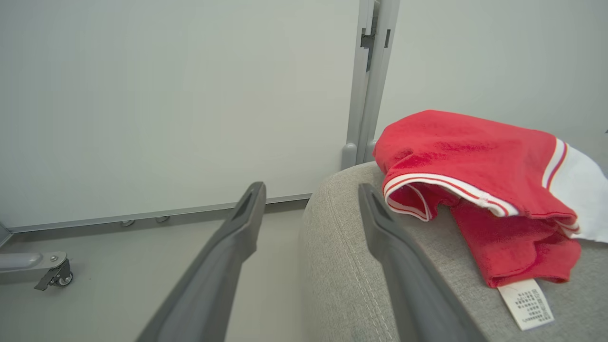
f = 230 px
the grey post at [373, 81] depth value: 541 mm
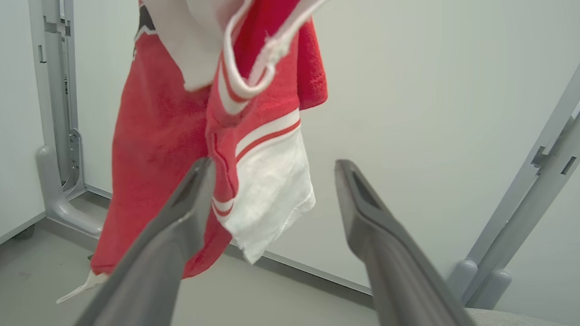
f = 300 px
the point at [47, 101] depth value: 576 mm
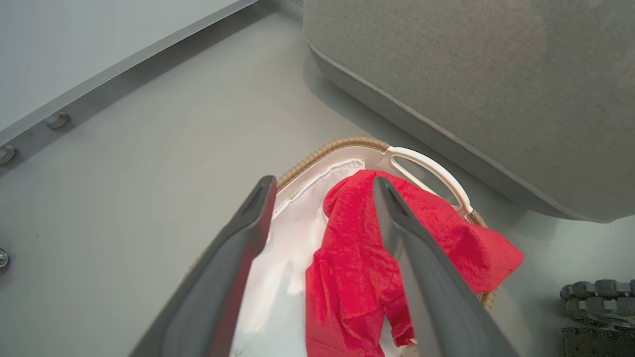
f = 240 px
the point at [362, 318] depth value: 263 mm
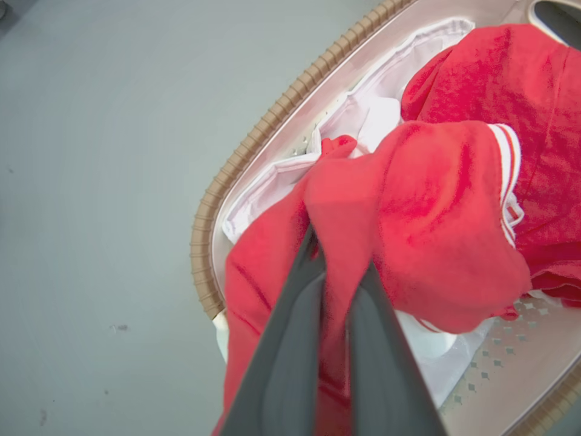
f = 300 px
the point at [153, 330] depth value: 336 mm
